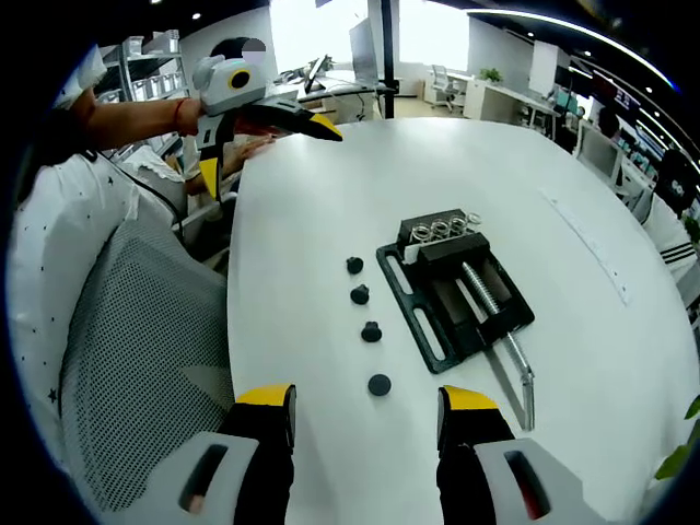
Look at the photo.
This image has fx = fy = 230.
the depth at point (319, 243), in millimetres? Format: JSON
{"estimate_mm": 284}
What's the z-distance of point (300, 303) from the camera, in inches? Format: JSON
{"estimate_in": 9.3}
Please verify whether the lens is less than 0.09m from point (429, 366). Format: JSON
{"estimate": false}
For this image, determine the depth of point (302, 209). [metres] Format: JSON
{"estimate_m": 0.327}
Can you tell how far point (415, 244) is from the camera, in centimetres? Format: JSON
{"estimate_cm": 21.8}
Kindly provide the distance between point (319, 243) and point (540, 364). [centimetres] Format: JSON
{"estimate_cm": 29.5}
